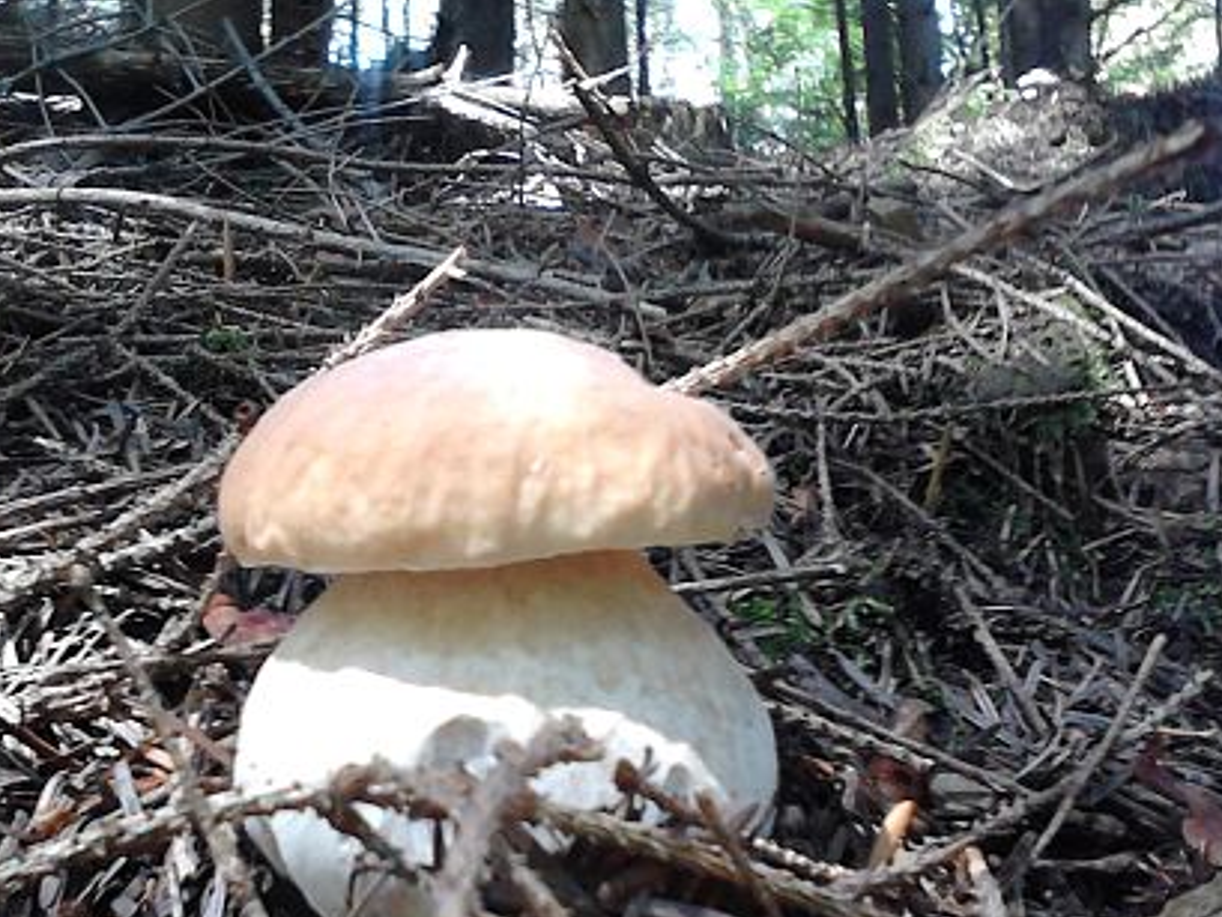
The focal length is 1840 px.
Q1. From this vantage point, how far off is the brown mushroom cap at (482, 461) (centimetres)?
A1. 25.3 cm.

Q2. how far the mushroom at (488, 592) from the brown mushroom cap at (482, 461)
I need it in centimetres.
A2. 3.2 cm.

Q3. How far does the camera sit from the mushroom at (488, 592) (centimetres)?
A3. 28.0 cm.

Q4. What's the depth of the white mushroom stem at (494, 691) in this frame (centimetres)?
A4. 27.1 cm.

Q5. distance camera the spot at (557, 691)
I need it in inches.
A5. 10.7 in.

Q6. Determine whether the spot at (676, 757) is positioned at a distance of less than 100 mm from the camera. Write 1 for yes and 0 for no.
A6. 0

